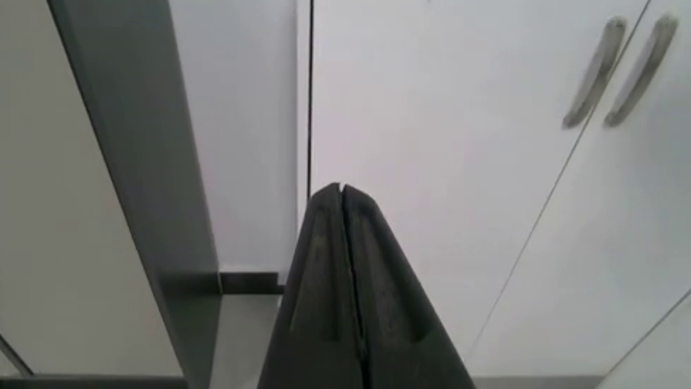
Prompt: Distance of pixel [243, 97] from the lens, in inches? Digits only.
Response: 22.5

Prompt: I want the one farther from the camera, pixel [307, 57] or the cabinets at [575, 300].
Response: cabinets at [575, 300]

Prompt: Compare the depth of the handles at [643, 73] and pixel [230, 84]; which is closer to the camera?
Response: handles at [643, 73]

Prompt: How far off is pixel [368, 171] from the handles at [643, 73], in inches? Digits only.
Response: 7.7

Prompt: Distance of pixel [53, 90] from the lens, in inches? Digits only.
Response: 12.1

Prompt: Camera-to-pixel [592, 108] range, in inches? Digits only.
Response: 13.9

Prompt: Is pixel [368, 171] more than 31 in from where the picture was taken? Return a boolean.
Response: False

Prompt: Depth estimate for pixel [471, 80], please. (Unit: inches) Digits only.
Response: 13.2

